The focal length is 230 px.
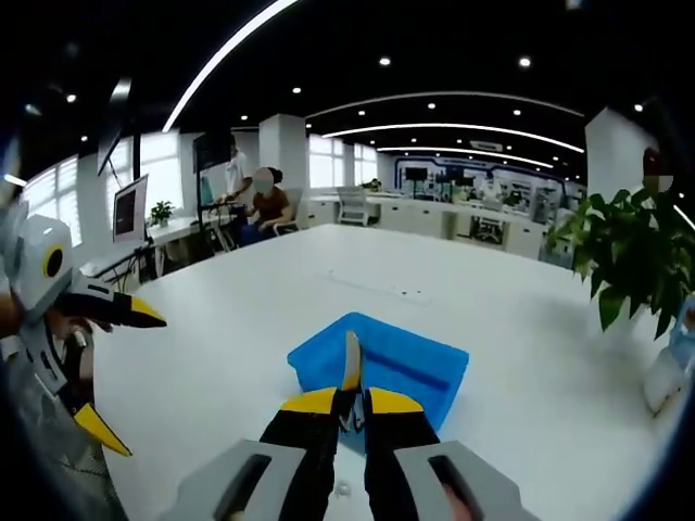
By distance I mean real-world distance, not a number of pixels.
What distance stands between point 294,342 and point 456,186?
16.005ft

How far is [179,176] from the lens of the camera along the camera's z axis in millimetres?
3115

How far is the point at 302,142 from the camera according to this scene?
150.91 inches

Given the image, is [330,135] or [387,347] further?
[330,135]

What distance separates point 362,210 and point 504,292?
2524mm

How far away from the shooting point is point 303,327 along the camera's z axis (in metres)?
0.37

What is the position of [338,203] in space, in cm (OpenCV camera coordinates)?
(-17.6, -101.0, 308.3)

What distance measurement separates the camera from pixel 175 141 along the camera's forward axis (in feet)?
9.14

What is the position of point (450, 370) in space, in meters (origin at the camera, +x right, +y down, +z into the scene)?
(0.116, 0.111, 0.236)

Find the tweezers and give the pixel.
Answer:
[350,364]

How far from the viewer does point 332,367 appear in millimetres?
279

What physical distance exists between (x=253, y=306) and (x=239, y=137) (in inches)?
190.09

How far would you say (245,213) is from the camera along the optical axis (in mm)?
2210

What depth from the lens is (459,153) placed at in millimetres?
4400

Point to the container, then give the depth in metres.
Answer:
(413, 364), 0.267 metres

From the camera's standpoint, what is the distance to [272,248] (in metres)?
0.82

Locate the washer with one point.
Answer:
[344, 490]

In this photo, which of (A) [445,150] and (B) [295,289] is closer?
(B) [295,289]

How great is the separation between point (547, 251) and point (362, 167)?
15.147ft

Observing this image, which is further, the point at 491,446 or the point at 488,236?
the point at 488,236
